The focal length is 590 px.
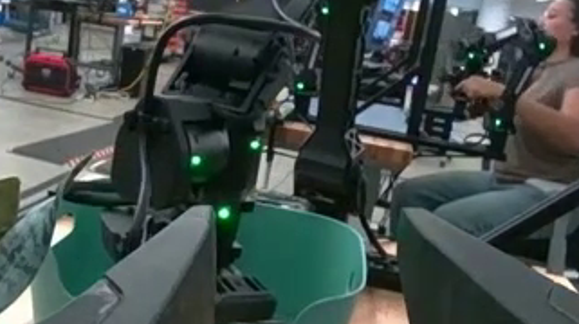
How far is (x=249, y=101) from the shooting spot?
0.400m

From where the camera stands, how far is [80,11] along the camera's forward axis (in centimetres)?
528.3

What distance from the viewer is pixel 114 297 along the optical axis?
0.232 ft

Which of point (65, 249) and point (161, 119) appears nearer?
point (161, 119)

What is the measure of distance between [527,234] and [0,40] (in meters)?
5.869

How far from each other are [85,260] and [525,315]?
0.563 m

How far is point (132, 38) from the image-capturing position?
5517 mm

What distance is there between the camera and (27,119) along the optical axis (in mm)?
4358

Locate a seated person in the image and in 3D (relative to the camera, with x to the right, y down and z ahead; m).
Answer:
[536, 98], at (0.694, -0.182, 1.659)

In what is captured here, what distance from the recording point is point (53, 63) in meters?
5.146

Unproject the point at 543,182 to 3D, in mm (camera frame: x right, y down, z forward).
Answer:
(726, 58, 1696)

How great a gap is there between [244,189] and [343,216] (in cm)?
35.5

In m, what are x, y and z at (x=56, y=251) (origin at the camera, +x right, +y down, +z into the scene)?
(-0.215, 0.082, 0.534)

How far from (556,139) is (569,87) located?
154 millimetres

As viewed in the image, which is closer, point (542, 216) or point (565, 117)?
point (542, 216)

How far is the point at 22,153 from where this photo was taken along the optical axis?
11.808ft

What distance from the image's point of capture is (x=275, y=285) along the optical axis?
0.611 metres

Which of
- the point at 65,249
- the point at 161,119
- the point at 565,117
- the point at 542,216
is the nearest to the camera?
the point at 161,119
